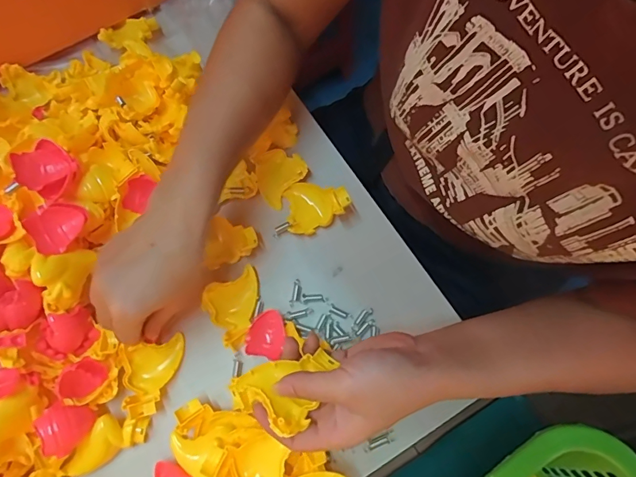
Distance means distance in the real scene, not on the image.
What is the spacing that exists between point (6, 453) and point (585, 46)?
489 millimetres

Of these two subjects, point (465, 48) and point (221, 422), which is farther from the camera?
point (221, 422)

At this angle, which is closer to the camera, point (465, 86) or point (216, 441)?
point (465, 86)

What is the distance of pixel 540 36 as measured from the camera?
0.815ft

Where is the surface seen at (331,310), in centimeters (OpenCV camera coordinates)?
(1.2, 7.0, 40.9)

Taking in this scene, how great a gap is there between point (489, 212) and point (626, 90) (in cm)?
11.6

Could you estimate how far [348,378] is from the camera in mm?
281

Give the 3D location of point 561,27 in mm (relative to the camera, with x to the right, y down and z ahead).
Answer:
(130, -114, 239)

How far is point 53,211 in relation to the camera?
33.7 centimetres

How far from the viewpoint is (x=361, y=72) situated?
0.579 meters

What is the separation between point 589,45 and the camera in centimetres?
23.4

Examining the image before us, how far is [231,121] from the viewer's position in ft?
1.128

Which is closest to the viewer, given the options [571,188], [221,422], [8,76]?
[571,188]

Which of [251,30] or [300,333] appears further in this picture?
[300,333]

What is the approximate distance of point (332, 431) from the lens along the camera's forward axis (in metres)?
0.295

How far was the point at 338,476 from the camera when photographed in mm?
334

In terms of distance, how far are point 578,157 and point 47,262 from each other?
0.389m

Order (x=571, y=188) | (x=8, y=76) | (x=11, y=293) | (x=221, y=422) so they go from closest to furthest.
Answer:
(x=571, y=188) < (x=11, y=293) < (x=221, y=422) < (x=8, y=76)

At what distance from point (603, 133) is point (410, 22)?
14.4cm

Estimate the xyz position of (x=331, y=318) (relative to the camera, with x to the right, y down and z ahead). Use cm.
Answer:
(1.2, 7.7, 40.7)

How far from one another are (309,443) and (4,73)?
488 mm

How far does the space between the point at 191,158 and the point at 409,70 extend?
0.580 feet

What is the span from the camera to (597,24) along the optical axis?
22.6cm
